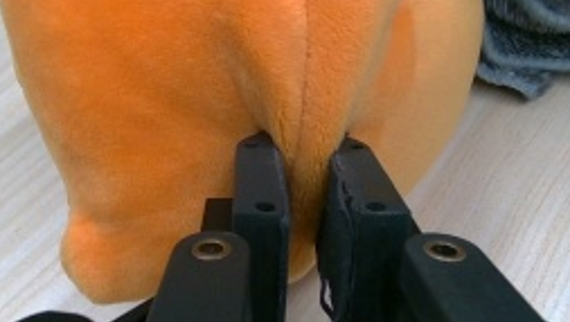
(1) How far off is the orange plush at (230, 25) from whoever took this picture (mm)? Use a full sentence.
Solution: The distance between the lens and the orange plush at (230, 25) is 102 mm.
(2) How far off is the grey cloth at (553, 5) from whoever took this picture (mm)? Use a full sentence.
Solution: The distance between the lens and the grey cloth at (553, 5) is 199 mm.
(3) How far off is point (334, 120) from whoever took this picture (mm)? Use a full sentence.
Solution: The distance between the lens and point (334, 120) is 94 mm.
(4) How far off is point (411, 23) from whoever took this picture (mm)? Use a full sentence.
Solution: The distance between the lens and point (411, 23) is 116 mm.
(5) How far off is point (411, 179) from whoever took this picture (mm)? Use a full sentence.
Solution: The distance between the lens and point (411, 179) is 138 mm.
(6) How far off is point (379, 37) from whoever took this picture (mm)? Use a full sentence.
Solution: The distance between the lens and point (379, 37) is 94 mm.
